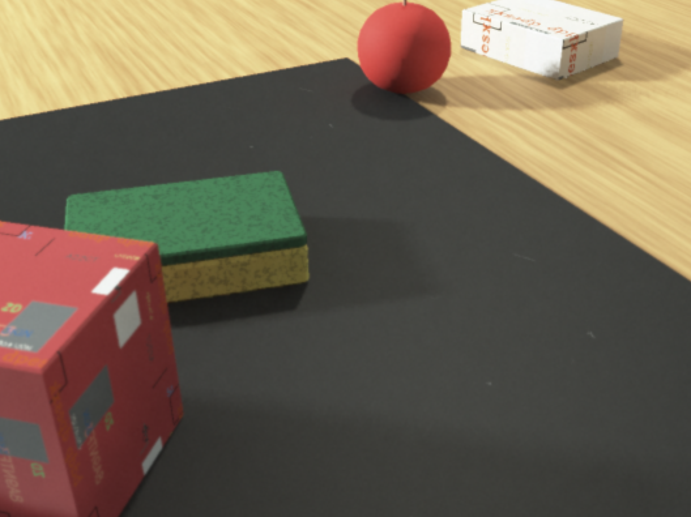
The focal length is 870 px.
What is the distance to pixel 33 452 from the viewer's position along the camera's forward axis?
0.245 meters

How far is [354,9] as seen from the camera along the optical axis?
0.744 metres

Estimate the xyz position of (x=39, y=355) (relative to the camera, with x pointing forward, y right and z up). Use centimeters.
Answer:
(23.2, -7.9, -2.5)

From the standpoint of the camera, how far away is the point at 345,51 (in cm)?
65.4

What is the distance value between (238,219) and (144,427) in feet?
0.403

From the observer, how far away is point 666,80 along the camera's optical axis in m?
0.597

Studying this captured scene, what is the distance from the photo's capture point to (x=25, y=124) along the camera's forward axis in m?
0.541

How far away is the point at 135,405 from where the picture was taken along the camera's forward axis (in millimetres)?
280

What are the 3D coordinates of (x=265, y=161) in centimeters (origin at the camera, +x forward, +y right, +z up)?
(49.3, -4.5, 5.5)

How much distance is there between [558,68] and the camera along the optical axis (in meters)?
0.593

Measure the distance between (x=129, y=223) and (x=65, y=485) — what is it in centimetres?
15.8

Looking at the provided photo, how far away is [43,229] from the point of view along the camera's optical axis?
0.287 meters
